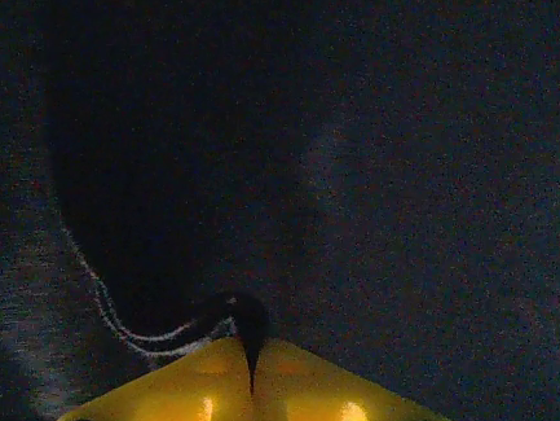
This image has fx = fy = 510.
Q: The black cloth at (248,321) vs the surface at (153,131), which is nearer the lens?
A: the surface at (153,131)
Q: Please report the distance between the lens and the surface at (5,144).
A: 8.2 cm
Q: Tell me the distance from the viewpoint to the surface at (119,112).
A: 8.7 cm
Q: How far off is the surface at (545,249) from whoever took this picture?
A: 16.6 cm
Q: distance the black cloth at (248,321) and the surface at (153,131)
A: 5.7 cm
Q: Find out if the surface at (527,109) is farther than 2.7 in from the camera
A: yep
